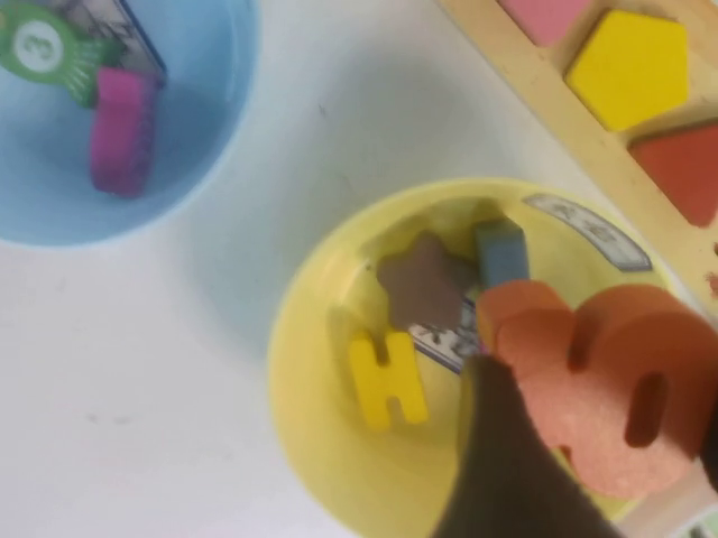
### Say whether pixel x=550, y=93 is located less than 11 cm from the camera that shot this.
No

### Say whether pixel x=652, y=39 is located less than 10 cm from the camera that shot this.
No

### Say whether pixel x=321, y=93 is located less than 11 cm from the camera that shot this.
No

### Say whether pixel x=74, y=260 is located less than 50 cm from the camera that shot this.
Yes

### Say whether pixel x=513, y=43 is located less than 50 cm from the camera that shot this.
Yes

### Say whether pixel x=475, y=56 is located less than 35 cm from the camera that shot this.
Yes

